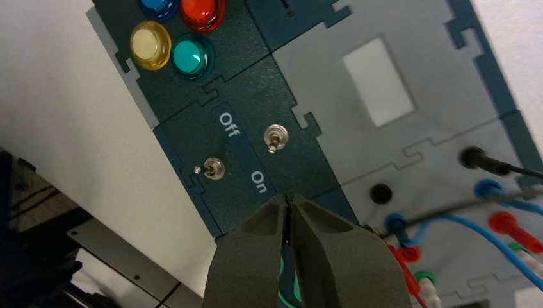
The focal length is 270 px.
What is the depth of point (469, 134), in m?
0.161
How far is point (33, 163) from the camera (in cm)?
36.1
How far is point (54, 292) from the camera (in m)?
0.364
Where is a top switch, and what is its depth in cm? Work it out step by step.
Location: (275, 136)
Endpoints: (264, 142), (288, 133)
Span in pixels = sqrt((288 - 264)^2 + (142 - 133)^2) = 26 px
Physical span: about 1.7 cm
Distance = focal length * physical span / span in pixels = 270 * 1.7 / 26 = 17.7 cm
